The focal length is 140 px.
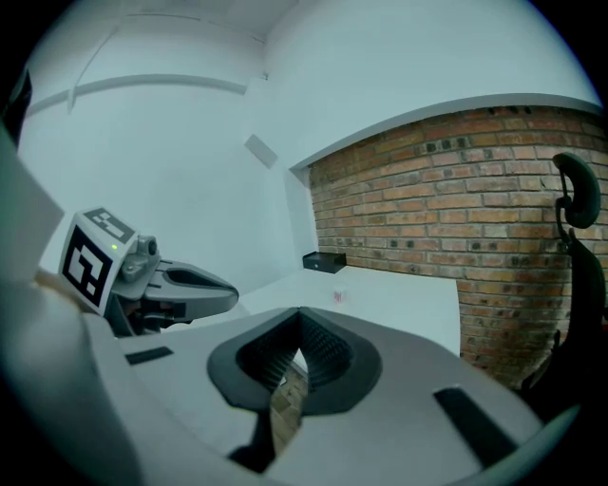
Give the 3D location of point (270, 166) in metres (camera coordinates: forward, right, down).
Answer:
(0.903, -0.223, -0.502)

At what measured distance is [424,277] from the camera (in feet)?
1.710

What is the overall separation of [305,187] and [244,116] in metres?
0.677

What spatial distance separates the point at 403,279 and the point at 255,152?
3.609ft

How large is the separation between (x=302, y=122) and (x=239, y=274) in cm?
95.3

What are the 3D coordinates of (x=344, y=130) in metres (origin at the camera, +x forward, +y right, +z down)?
(0.533, 0.183, -0.486)

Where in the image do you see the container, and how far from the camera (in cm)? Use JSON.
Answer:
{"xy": [339, 297], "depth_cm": 48.8}

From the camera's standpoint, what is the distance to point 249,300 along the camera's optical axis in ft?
1.983

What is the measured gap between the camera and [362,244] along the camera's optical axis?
0.752m

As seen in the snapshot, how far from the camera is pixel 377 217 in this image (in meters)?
0.662

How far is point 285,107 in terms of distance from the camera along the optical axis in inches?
28.69

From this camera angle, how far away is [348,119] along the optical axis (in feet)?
1.644

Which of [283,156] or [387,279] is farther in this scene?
[283,156]

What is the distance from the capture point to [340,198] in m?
0.799

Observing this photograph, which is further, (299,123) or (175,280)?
(299,123)

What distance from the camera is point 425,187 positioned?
47.3cm

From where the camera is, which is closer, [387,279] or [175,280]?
[175,280]

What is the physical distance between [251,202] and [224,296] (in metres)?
0.806
